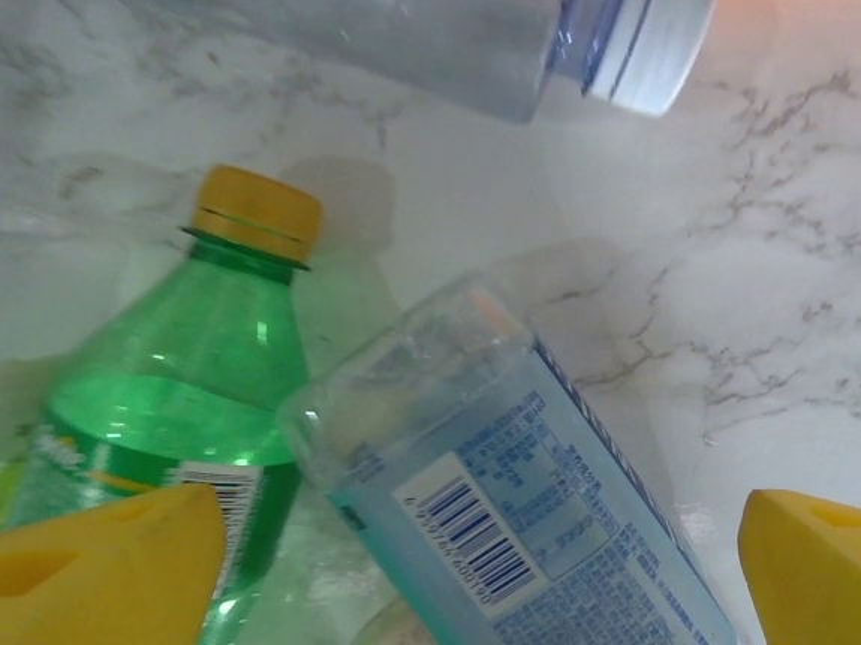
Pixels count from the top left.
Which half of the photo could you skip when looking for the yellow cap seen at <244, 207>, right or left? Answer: right
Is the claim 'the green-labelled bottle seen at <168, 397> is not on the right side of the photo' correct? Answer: yes
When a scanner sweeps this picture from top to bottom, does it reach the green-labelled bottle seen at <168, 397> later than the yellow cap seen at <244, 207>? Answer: yes
